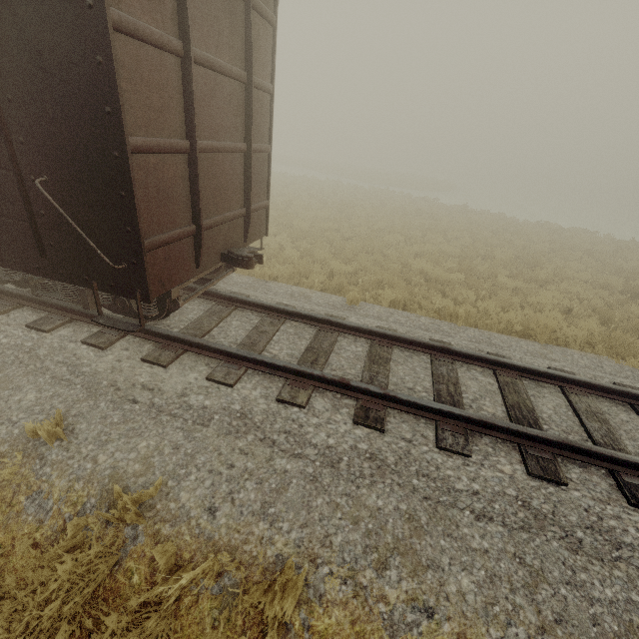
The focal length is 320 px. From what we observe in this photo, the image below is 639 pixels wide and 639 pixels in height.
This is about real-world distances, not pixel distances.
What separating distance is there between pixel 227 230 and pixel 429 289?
249 inches

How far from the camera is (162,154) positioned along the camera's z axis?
3.29 meters

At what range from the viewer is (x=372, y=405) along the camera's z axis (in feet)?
13.4

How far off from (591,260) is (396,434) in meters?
15.3

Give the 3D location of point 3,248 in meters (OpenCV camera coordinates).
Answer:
(-3.69, -0.83, 3.73)

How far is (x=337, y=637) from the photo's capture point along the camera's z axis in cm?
248

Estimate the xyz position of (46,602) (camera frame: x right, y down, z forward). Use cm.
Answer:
(-194, 201, 227)

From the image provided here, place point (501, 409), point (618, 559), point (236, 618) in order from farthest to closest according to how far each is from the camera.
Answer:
point (501, 409) → point (618, 559) → point (236, 618)

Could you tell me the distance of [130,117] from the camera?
2828 mm

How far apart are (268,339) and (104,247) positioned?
252 cm

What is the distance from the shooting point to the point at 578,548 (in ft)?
10.00

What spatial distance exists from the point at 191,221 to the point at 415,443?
12.6ft

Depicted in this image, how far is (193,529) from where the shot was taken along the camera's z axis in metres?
2.86

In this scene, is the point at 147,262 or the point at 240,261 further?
the point at 240,261

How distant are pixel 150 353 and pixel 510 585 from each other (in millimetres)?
4700

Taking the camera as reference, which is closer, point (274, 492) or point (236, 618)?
point (236, 618)

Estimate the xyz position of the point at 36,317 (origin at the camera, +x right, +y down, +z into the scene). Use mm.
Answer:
(-4430, -39, 5000)

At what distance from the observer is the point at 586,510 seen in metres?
3.26

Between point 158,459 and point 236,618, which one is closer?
point 236,618

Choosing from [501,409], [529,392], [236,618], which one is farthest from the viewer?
[529,392]

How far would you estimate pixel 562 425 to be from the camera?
4.28 metres

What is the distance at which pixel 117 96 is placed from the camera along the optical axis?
8.61 ft
